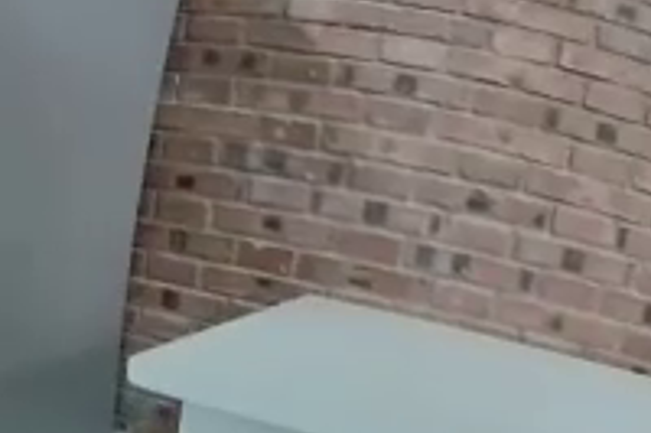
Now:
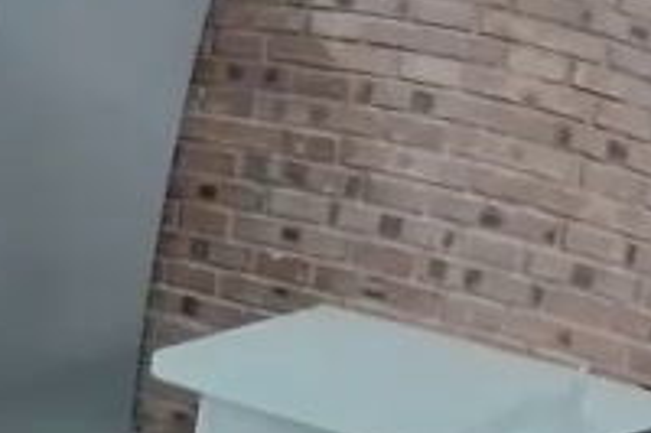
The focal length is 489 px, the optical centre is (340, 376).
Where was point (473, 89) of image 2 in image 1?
[458, 71]
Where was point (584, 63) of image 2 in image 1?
[571, 44]
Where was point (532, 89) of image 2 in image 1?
[518, 71]
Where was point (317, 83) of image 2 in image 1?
[296, 67]
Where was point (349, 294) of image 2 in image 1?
[334, 283]
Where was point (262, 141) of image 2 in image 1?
[240, 128]
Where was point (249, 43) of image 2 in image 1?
[224, 28]
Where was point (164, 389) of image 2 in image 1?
[145, 391]
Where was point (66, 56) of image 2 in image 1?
[34, 45]
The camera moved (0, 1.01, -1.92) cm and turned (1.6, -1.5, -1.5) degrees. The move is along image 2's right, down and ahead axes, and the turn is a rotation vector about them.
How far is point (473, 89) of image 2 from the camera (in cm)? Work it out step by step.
Same point in image 1: (458, 71)
Lens distortion: too large to triangulate
Depth ≈ 80.8 cm
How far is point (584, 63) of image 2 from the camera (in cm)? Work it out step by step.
Same point in image 1: (571, 44)
Lens distortion: too large to triangulate
Depth ≈ 76.2 cm
